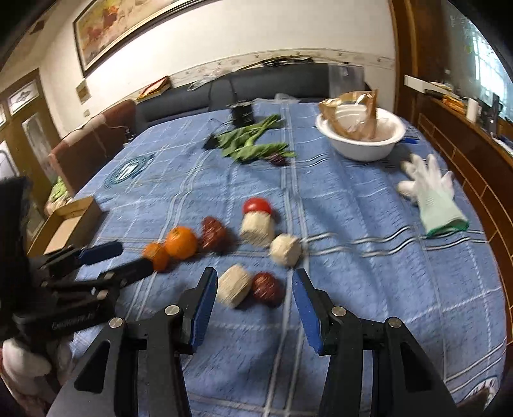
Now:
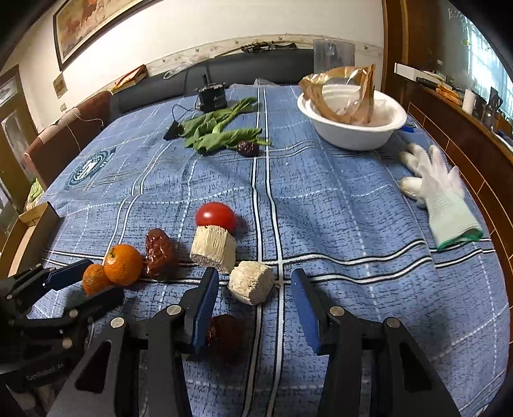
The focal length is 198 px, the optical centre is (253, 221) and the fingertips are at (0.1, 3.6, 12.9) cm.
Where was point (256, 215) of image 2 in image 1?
[286, 208]
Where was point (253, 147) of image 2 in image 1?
[282, 158]
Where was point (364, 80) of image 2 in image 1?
[369, 103]
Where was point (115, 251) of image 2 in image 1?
[178, 230]
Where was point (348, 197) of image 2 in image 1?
[355, 197]
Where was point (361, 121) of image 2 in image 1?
[367, 136]
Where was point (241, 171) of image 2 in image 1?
[274, 177]
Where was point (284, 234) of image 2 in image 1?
[307, 221]
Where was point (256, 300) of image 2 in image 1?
[289, 262]
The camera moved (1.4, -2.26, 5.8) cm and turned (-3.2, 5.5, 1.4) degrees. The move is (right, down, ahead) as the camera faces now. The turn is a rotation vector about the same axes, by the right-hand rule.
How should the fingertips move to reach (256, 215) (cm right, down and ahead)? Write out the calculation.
Same point in image 1: (286, 208)
Lens distortion: small
With the camera's turn undone = (286, 208) rotated by (3.2, -5.5, -1.4) degrees = (266, 196)
Shift in y = 196 - 215 = -19 px
Pixels from centre = 196 - 221 = -25 px
Depth = (focal length × move down - pixels from centre × move ahead) / shift = (198 × (-2.26) - (-25) × 5.8) / (-19) = (-447.48 - (-145)) / (-19) = -302.48 / (-19) = 15.9 cm
Right of the camera = (x - centre x) × depth / focal length = (256 - 253) × 15.9 / 198 = 0.2 cm
Down from the camera = (y - centre y) × depth / focal length = (215 - 221) × 15.9 / 198 = -0.5 cm
From the fingertips = (right, down, depth) - fingertips = (0.2, -0.5, 15.9) - (0.1, 3.6, 12.9) = (0.1, -4.1, 3.0) cm
Is that point where the fingertips would close? no
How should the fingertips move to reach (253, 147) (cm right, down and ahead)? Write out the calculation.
Same point in image 1: (282, 158)
Lens distortion: small
With the camera's turn undone = (282, 158) rotated by (3.2, -5.5, -1.4) degrees = (261, 146)
Shift in x = 261 - 253 = 8 px, too small to triangulate
Depth by eye ≈ 22.4 cm
Right of the camera ≈ 0.0 cm
Down from the camera ≈ -8.8 cm
From the fingertips = (right, down, depth) - fingertips = (0.0, -8.8, 22.4) - (0.1, 3.6, 12.9) = (-0.1, -12.4, 9.5) cm
Is that point where the fingertips would close? no
